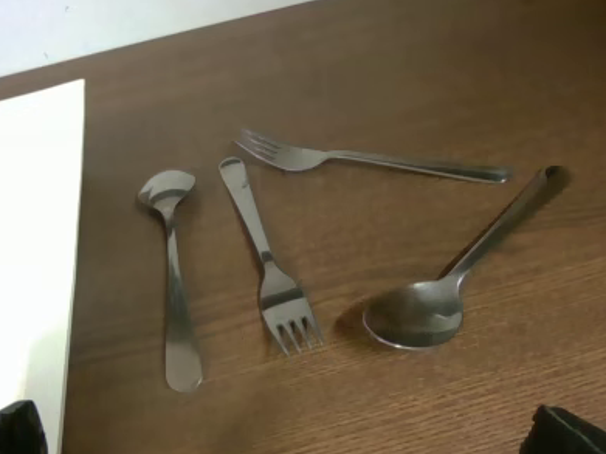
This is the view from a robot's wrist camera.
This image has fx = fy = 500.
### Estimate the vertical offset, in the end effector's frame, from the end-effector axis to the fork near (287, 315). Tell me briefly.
Move 79 millimetres down.

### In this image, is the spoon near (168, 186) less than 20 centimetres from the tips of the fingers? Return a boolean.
false

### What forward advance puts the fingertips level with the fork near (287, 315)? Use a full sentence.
The forward distance from the fingertips along the gripper's pointing direction to the fork near (287, 315) is 163 millimetres.

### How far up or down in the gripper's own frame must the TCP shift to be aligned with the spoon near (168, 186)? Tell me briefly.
Shift 44 millimetres down.

